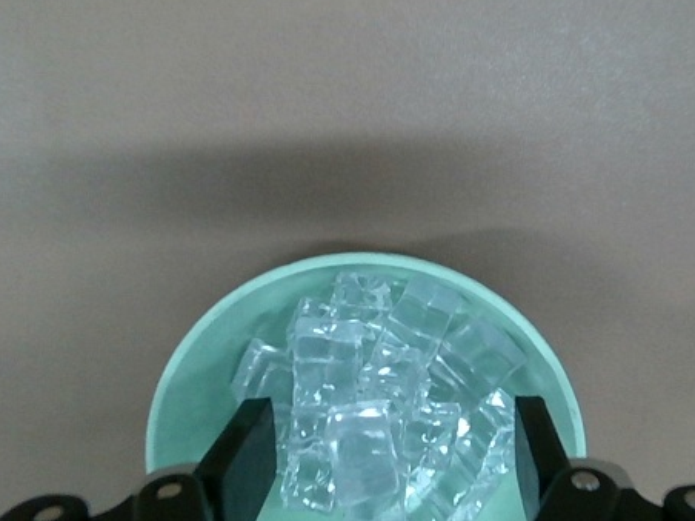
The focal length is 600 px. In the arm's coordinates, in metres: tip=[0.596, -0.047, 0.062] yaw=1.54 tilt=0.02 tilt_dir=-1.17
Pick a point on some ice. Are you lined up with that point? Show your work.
Ice: at (383, 391)
Going straight down, the gripper lands at: (401, 364)
Error right in the image ≈ -0.007 m
Error up in the image ≈ -0.010 m
Image right, in the arm's axes = (cos(yaw), sin(yaw)) = (cos(1.54), sin(1.54)) = (0.031, 1.000)
Image up, in the arm's axes = (-sin(yaw), cos(yaw)) = (-1.000, 0.031)
Move = error right · image right + error up · image up = -0.007 · (0.031, 1.000) + (-0.010) · (-1.000, 0.031) = (0.010, -0.007) m
Target = tip + move = (0.596, -0.047) + (0.010, -0.007) = (0.606, -0.054) m
Length of the move = √(0.010² + (-0.007)²) = 0.012 m
Lined up (within 0.02 m)? 0.012 < 0.02, so yes
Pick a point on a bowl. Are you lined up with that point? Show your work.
Bowl: at (191, 366)
Going straight down, the gripper lands at: (401, 364)
Error right in the image ≈ -0.065 m
Error up in the image ≈ 0.008 m
Image right, in the arm's axes = (cos(yaw), sin(yaw)) = (cos(1.54), sin(1.54)) = (0.031, 1.000)
Image up, in the arm's axes = (-sin(yaw), cos(yaw)) = (-1.000, 0.031)
Move = error right · image right + error up · image up = -0.065 · (0.031, 1.000) + 0.008 · (-1.000, 0.031) = (-0.010, -0.065) m
Target = tip + move = (0.596, -0.047) + (-0.010, -0.065) = (0.586, -0.112) m
Length of the move = √((-0.010)² + (-0.065)²) = 0.066 m
Lined up (within 0.02 m)? 0.066 ≥ 0.02, so no
